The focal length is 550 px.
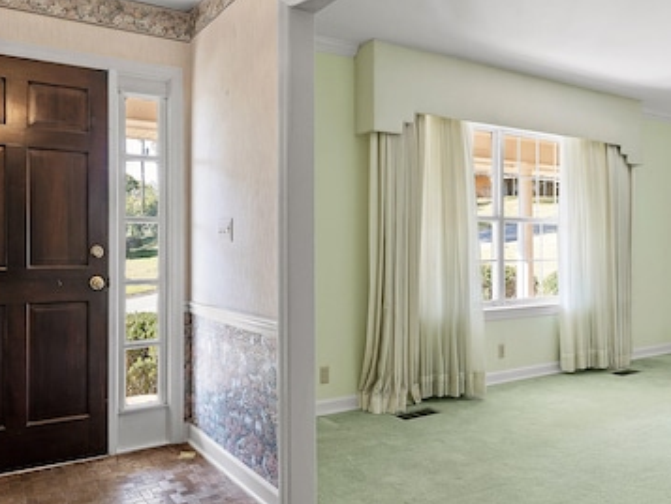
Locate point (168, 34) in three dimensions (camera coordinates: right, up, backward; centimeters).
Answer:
(-104, 135, -328)

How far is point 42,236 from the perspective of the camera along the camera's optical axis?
112 inches

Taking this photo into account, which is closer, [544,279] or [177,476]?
[177,476]

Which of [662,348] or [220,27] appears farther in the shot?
[662,348]

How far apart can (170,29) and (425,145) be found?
2.14 m

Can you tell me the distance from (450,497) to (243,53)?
2439 millimetres

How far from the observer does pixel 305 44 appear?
8.20 ft

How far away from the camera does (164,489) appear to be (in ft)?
8.88

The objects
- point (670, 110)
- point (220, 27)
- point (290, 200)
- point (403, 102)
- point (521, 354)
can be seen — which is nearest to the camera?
point (290, 200)

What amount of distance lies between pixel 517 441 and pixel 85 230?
2.95 meters

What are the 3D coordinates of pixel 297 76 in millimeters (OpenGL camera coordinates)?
(-181, 790, -2472)

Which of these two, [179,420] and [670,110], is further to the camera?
[670,110]

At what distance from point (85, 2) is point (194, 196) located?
1.28 meters

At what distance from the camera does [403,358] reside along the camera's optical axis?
4275 millimetres

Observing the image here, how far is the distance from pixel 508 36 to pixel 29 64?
3.25 meters

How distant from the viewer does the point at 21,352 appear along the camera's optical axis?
9.14 feet

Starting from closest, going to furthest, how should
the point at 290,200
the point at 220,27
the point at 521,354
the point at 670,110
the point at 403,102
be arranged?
the point at 290,200
the point at 220,27
the point at 403,102
the point at 521,354
the point at 670,110

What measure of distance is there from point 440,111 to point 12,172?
10.4ft

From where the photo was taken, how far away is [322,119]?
4.13m

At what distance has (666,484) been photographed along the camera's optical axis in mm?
3181

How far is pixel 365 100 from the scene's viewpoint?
13.8 feet

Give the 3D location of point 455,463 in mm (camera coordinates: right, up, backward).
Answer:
(644, -1182, -3272)

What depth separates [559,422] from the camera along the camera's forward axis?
4.16 metres
